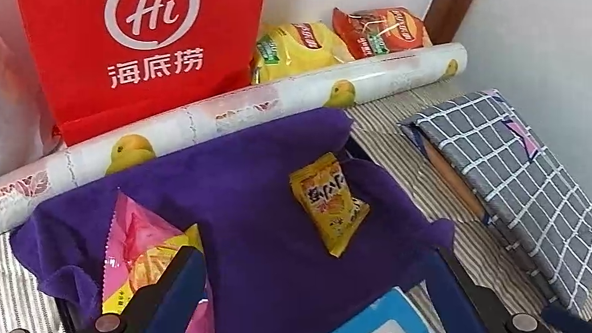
Counting items across the picture from one side, which side, right or left, should you count from for the small yellow foil snack packet seen at 329,205 to be counted before the pink-and-yellow candy packet seen at 139,253? Answer: right
If the small yellow foil snack packet seen at 329,205 were shoved sideways into the pink-and-yellow candy packet seen at 139,253, which side of the small yellow foil snack packet seen at 329,205 would take the hit, right or left, as the camera sees it? Answer: left
If you convert top-origin pixel y to y-up coordinates using y' = height - y, which has the smaller y', the lemon-printed paper roll or the small yellow foil snack packet seen at 329,205? Answer: the small yellow foil snack packet
